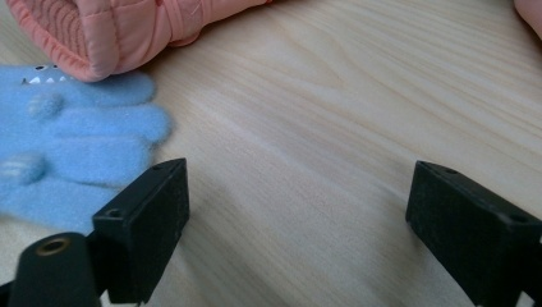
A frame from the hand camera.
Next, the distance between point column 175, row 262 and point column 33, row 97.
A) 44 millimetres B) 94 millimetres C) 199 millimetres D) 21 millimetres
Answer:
B
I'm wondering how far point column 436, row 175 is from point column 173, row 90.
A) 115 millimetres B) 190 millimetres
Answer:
A
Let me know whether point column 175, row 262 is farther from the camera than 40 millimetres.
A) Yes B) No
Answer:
A
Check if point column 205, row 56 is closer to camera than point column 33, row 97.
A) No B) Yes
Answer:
A
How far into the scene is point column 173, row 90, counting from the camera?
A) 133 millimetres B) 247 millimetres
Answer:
A
